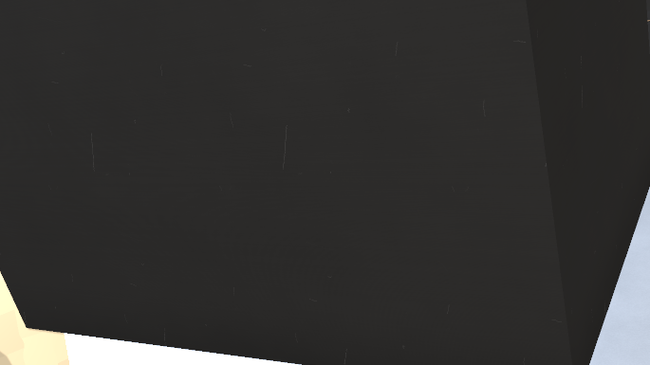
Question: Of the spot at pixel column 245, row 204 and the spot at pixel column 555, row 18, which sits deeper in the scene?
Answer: The spot at pixel column 245, row 204.

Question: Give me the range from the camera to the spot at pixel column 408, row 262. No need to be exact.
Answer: ~368 mm.

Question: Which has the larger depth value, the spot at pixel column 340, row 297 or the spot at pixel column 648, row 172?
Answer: The spot at pixel column 648, row 172.

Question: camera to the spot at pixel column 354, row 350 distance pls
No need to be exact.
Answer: ~411 mm.

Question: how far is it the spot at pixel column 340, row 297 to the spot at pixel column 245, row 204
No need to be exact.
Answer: ~67 mm.

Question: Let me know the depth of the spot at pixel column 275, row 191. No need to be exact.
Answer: ~388 mm.

